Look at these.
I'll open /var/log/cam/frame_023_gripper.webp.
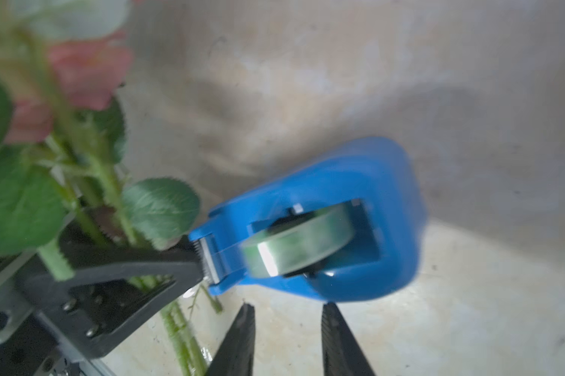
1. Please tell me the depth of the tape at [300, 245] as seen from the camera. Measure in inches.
3.6
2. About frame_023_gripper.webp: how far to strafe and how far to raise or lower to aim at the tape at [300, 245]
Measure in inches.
right by 0.1, up by 0.8
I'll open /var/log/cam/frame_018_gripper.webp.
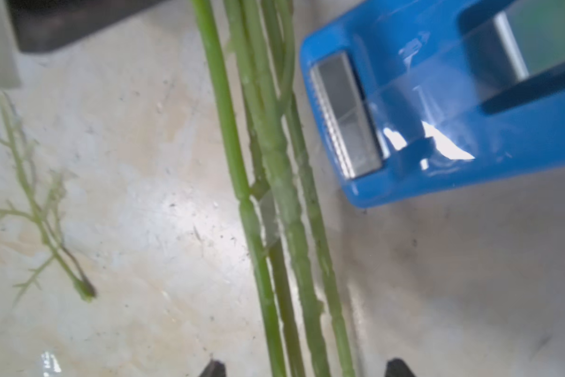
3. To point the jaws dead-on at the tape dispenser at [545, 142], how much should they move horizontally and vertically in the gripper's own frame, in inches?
right by 2.0, up by 2.5
